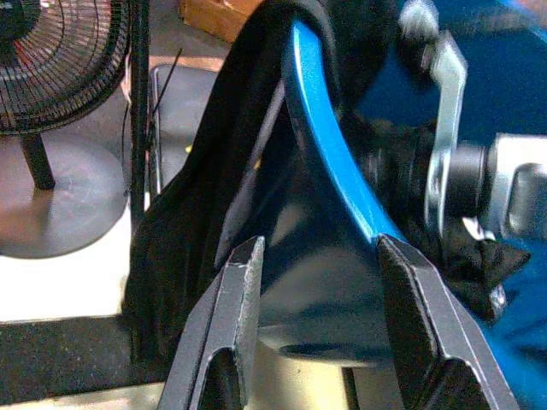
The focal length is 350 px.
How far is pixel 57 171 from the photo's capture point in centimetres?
72.6

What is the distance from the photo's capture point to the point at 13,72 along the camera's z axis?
1.371ft

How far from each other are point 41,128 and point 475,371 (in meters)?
0.565

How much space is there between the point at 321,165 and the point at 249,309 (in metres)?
0.073

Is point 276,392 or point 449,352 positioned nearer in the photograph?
point 449,352

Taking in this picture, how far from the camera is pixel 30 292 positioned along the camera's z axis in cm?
63.3

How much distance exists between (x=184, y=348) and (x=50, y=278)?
28.70 inches

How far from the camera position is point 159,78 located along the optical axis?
0.502m

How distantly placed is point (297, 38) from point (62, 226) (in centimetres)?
68.7

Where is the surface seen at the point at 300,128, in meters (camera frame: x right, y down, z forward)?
(0.009, -0.034, 0.149)

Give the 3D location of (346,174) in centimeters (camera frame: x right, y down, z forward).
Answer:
(2.7, -1.3, 13.6)

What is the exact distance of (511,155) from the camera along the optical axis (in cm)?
17.6

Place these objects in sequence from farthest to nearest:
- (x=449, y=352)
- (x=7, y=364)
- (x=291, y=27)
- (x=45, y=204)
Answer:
1. (x=45, y=204)
2. (x=7, y=364)
3. (x=291, y=27)
4. (x=449, y=352)

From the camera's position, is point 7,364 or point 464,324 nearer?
point 464,324

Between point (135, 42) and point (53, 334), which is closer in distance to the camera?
point (135, 42)

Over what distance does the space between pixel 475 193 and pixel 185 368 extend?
0.182 metres

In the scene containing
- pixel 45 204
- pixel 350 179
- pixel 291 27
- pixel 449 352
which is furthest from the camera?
pixel 45 204

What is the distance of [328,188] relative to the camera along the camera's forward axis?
0.441ft

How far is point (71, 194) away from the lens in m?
0.713

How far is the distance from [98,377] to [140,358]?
77mm

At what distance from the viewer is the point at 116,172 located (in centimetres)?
77.6

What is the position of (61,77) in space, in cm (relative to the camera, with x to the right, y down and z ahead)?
(-28.9, -17.3, 45.1)

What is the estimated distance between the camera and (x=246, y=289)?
0.081 metres
